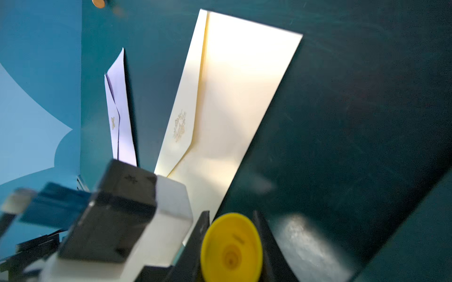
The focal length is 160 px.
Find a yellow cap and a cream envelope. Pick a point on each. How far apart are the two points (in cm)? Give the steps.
Yellow cap: at (242, 260), depth ≈ 7.0 cm
Cream envelope: at (240, 52), depth ≈ 13.3 cm
Difference in the image plane ≈ 11.5 cm
Depth difference = 13.3 - 7.0 = 6.3 cm
Distance = √(difference in the image plane² + depth difference²) = √(11.5² + 6.3²) = 13.1 cm
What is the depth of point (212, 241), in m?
0.073
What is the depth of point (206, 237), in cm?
7.2
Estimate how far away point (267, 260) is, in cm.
6.7
